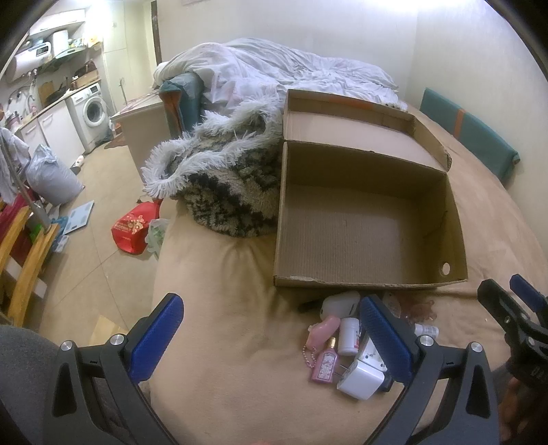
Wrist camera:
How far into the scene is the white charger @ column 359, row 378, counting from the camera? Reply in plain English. Relative to the camera, the white charger @ column 359, row 378 sits at a depth of 18.1 centimetres.
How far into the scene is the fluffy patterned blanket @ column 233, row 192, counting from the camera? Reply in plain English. Relative to the camera, the fluffy patterned blanket @ column 233, row 192 sits at a depth of 31.1 centimetres.
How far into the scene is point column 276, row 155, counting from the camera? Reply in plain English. Relative to the camera, point column 276, row 155 sits at a depth of 33.4 centimetres.
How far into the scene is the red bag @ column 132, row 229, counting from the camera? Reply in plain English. Relative to the camera, the red bag @ column 132, row 229 sits at a depth of 82.8 centimetres.
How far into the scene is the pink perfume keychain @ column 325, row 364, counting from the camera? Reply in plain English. Relative to the camera, the pink perfume keychain @ column 325, row 364 sits at a depth of 21.1 centimetres.
